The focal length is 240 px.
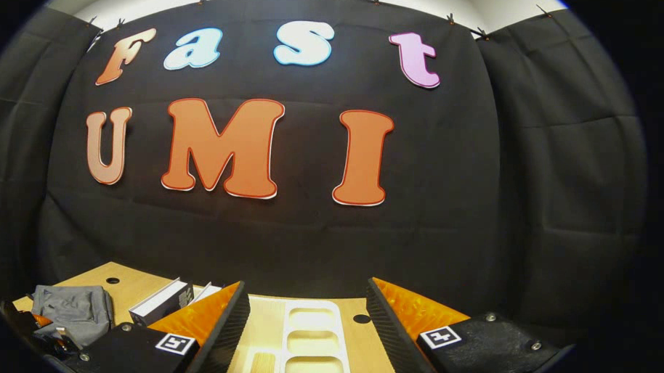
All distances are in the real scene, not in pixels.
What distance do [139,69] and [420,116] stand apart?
99.8cm

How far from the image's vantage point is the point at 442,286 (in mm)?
736

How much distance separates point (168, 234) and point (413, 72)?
101.4 cm

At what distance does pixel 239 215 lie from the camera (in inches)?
24.70

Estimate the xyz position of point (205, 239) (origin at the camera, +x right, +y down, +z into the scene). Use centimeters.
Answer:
(-38.6, 19.1, 62.6)

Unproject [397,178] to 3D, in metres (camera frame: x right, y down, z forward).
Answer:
(0.194, -0.025, 0.673)

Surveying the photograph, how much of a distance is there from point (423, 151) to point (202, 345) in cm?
73.1

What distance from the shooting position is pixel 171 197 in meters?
0.591

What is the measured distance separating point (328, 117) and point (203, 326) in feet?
2.048

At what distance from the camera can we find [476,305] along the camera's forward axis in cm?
76.5

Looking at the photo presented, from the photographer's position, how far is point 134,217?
1.882 ft

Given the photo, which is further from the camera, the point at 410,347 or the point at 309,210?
the point at 309,210

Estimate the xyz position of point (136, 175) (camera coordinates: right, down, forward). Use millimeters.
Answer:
(-633, -41, 559)

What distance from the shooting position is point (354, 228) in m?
0.674

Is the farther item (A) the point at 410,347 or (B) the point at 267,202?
(B) the point at 267,202

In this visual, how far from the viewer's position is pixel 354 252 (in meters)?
0.685

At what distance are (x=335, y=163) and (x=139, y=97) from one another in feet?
2.352

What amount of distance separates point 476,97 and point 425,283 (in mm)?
796

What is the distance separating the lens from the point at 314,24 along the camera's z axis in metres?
0.604

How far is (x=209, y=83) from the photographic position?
0.570 metres
